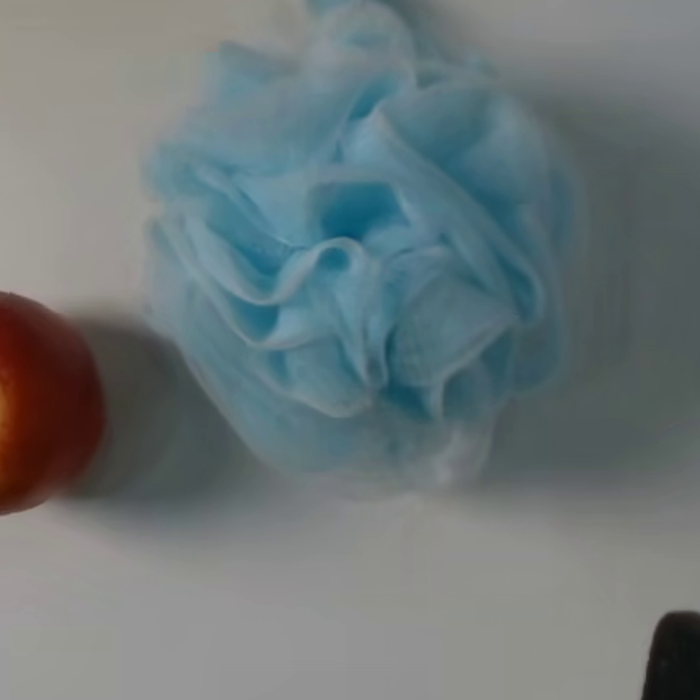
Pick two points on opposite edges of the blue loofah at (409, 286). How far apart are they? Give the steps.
Real size ≈ 13.6 cm
Endpoints: (177, 133), (547, 377)
Apparent size = √((547 − 177)² + (377 − 133)²) = 443 px
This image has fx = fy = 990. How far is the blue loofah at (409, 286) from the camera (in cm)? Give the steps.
Depth = focal length × real size ÷ apparent size = 990 × 13.6 ÷ 443 = 30.4 cm
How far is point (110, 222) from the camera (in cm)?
38.8
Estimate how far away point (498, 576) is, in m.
0.368
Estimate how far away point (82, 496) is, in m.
0.388
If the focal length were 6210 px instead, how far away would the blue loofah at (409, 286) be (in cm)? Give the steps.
Depth = focal length × real size ÷ apparent size = 6210 × 13.6 ÷ 443 = 190.6 cm
